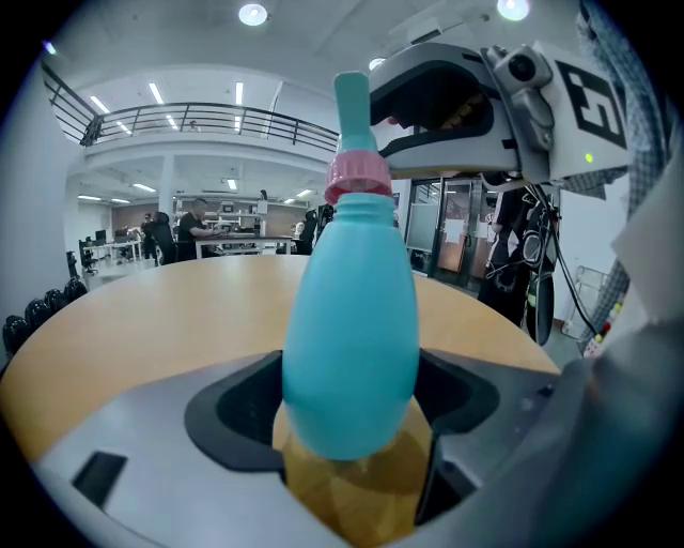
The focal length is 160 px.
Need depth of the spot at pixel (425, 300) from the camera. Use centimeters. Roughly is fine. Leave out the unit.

33

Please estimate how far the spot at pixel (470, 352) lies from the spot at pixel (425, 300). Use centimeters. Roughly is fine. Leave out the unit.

17

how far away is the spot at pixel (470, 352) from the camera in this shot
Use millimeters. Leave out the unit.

158

